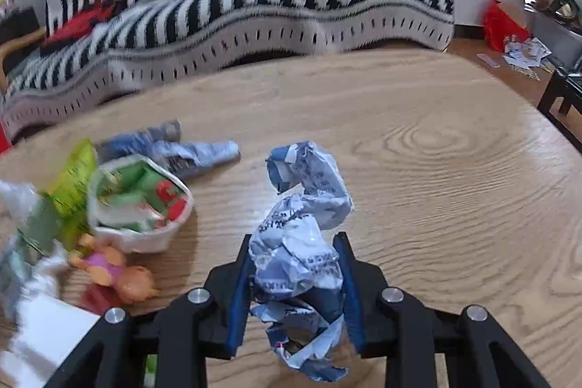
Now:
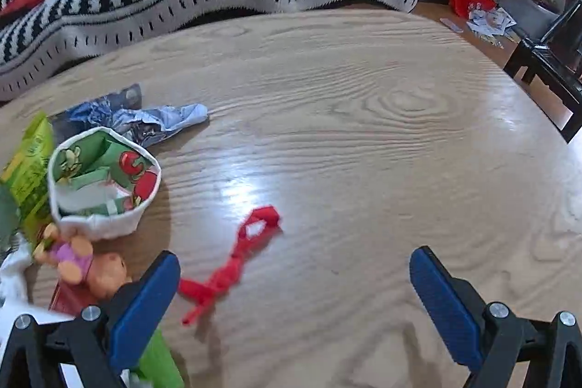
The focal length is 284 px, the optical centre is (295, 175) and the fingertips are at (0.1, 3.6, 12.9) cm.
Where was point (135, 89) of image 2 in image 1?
[174, 124]
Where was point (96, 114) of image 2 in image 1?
[137, 144]
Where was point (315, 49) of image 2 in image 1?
[344, 90]
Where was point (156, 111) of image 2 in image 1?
[192, 146]
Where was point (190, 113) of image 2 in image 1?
[222, 149]
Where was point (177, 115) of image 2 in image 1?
[210, 151]
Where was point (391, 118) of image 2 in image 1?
[412, 156]
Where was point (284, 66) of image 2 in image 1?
[313, 107]
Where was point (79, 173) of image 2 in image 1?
[117, 193]
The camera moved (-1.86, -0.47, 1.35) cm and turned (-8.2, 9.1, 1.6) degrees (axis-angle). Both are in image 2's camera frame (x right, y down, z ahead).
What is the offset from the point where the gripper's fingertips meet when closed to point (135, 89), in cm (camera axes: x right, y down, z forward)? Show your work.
Match in image 1: (174, 124)
Lens distortion: too large to triangulate
Depth by eye: about 23.4 cm
Right of the camera: about -15.5 cm
Down from the camera: about -8.3 cm
Offset = (right, down, depth) - fingertips = (-15.5, -8.3, 23.4) - (0.1, 3.6, 12.9) = (-15.6, -11.9, 10.5) cm
Would closing now pinch that exact spot? no
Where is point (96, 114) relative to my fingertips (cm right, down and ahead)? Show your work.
Match in image 1: (137, 144)
Lens distortion: too large to triangulate
Depth by eye: about 17.9 cm
Right of the camera: about -15.7 cm
Down from the camera: about -4.8 cm
Offset = (right, down, depth) - fingertips = (-15.7, -4.8, 17.9) - (0.1, 3.6, 12.9) = (-15.8, -8.4, 5.0) cm
Would closing now pinch that exact spot? no
